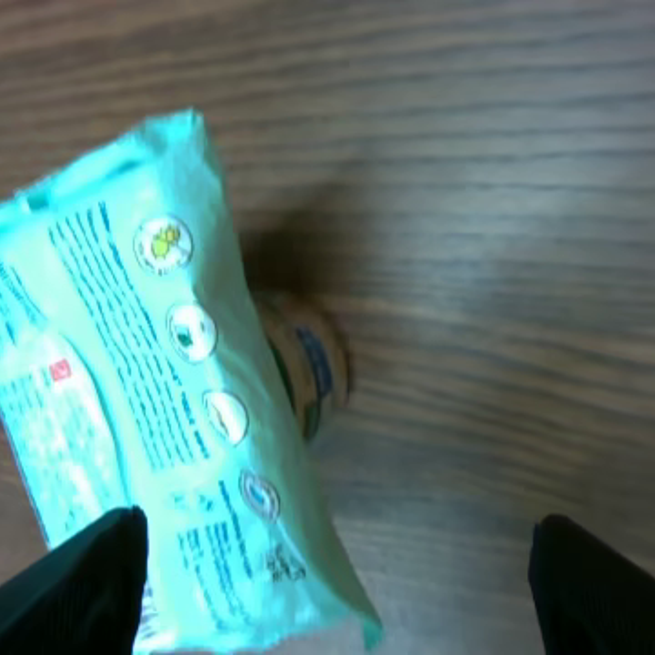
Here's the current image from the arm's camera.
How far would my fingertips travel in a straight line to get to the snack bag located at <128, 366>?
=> 6.4 cm
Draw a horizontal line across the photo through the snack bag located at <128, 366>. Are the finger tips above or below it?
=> below
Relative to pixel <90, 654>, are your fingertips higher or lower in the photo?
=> higher
